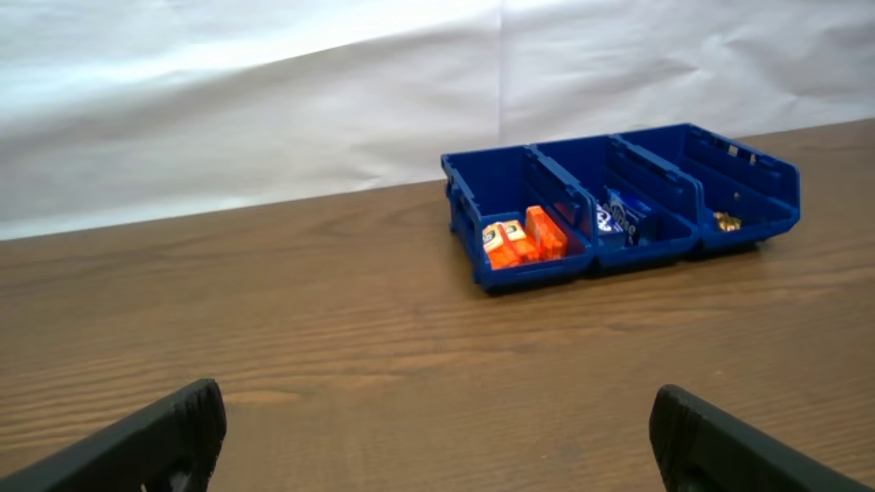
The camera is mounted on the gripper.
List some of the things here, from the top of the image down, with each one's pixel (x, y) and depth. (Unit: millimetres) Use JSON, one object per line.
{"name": "blue plastic bin", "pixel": [596, 164], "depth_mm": 507}
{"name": "blue plastic bin", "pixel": [758, 187], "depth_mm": 418}
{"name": "blue plastic bin", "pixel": [484, 187], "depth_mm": 499}
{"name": "gold wrapped candy", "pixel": [726, 223], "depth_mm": 447}
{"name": "dark blue snack package", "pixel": [610, 234], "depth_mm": 409}
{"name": "orange snack package", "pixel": [550, 241], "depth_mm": 400}
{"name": "orange snack package", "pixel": [524, 245], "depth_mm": 407}
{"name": "orange snack package", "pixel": [498, 248], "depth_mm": 405}

